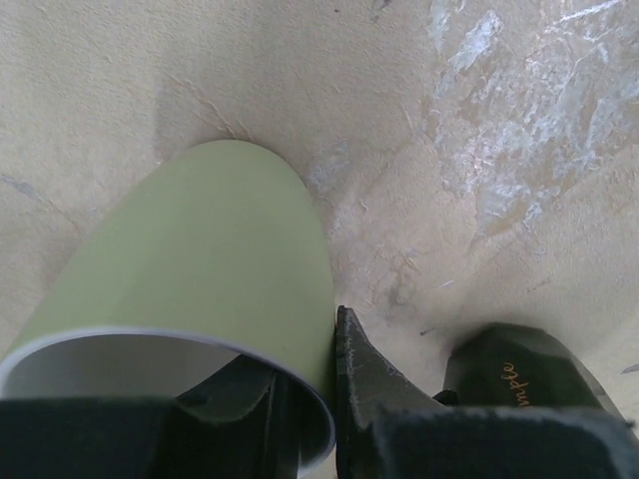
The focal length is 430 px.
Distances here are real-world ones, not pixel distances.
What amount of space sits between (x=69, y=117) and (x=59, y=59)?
22mm

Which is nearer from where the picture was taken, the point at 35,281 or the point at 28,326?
the point at 28,326

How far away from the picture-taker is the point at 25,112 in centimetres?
17.4

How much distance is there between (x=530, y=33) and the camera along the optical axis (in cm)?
14.6

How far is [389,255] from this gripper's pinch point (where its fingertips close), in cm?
6.3

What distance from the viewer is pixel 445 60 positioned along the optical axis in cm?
15.3

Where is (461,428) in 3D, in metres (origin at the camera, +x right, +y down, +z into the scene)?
(0.011, 0.014, 0.031)

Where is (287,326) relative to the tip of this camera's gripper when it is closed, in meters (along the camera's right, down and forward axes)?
(-0.008, -0.006, -0.053)

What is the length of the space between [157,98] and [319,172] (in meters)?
0.068

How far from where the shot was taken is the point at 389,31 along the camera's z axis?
0.491 ft

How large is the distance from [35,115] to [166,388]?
12.0cm

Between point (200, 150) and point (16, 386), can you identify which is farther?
point (200, 150)

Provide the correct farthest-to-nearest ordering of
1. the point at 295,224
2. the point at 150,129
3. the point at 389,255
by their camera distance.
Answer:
the point at 389,255 > the point at 150,129 > the point at 295,224

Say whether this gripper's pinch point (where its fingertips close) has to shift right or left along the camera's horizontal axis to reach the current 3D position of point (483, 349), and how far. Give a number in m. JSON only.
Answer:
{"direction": "right", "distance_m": 0.079}

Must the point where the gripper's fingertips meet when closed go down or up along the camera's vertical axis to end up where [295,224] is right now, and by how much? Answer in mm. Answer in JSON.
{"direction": "up", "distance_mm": 30}

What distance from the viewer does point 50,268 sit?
0.707 ft

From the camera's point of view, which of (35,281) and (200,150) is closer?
(200,150)

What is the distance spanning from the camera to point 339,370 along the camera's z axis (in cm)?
8.9

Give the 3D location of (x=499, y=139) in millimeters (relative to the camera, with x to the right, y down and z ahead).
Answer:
(72, -40, 167)

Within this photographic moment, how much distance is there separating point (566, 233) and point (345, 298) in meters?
0.107

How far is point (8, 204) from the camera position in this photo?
19.8 cm

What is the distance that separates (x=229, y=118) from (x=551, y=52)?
12.2cm

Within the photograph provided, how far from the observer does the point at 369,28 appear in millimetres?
150

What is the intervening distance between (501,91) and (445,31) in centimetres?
3.1

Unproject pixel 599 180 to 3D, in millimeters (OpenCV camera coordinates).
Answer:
(118, -25, 173)

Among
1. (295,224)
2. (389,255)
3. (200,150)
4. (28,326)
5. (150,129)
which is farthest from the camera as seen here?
(389,255)

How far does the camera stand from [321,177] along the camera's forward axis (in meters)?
0.181
